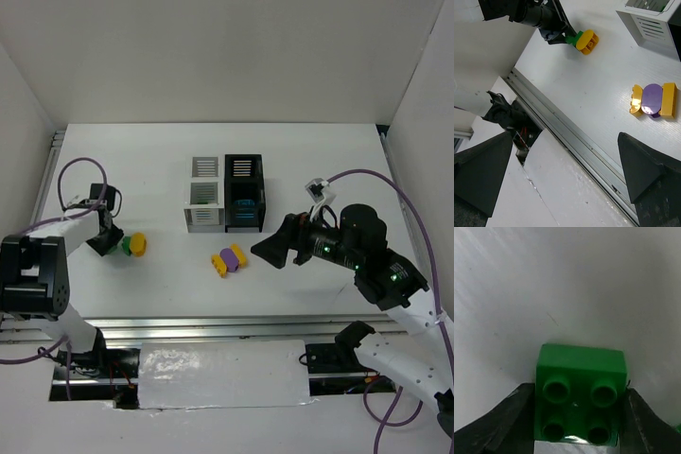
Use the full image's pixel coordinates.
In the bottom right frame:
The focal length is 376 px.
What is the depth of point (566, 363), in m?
0.13
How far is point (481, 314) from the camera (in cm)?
14.2
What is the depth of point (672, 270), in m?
0.14
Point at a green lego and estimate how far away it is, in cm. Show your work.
Pixel: (580, 392)
Endpoints: (575, 443), (584, 346)
Size in the image = sqrt((584 - 575)^2 + (443 - 346)^2) = 97 px
True size: about 3.7 cm
Depth = focal length * true size / size in the image = 376 * 3.7 / 97 = 14.3 cm
